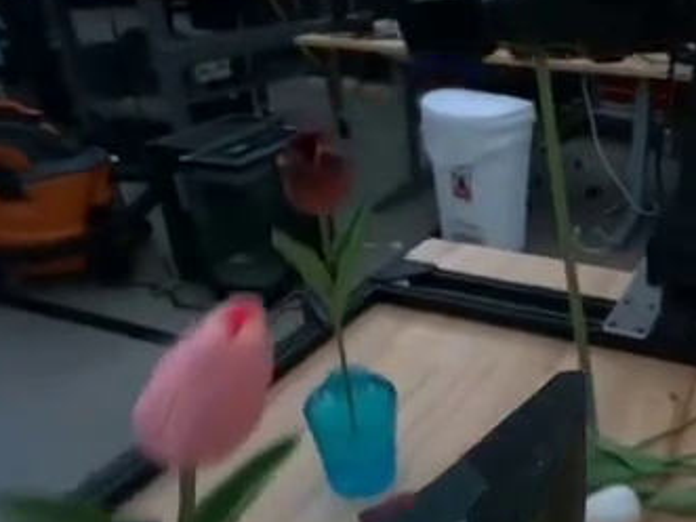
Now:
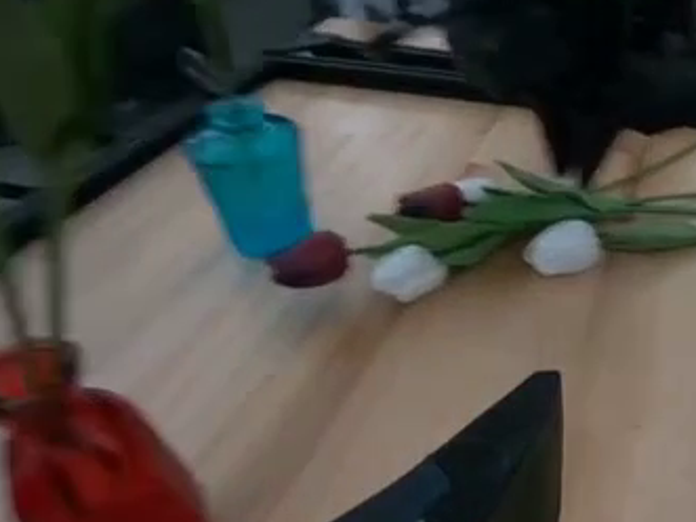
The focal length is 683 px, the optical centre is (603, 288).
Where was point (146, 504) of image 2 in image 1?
out of view
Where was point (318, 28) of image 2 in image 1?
[415, 252]
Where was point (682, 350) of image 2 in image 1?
out of view
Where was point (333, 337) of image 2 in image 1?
out of view
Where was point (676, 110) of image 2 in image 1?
moved
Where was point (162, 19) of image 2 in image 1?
[282, 185]
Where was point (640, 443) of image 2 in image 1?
out of view
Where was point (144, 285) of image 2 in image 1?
[253, 515]
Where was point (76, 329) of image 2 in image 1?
out of view
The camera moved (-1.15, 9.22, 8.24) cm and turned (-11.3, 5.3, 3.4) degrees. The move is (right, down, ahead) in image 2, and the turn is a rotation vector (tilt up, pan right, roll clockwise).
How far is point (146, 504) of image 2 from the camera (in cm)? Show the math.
Match in image 1: out of view, so can't triangulate
Depth by eye ≈ 27.5 cm
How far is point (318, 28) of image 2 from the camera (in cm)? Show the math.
Match in image 1: (415, 252)
Lens distortion: small
With the camera's turn undone = (415, 252) rotated by (11.3, -5.3, -3.4) degrees = (332, 124)
Disparity in y = 124 − 28 = 96 px
Pixels from centre = 124 − 288 = -164 px
Depth = (focal length × move down − pixels from centre × move ahead) / disparity = (683 × 9.22 − (-164) × 8.24) / 96 = (6297.26 − (-1351.36)) / 96 = 7648.62 / 96 = 79.7 cm
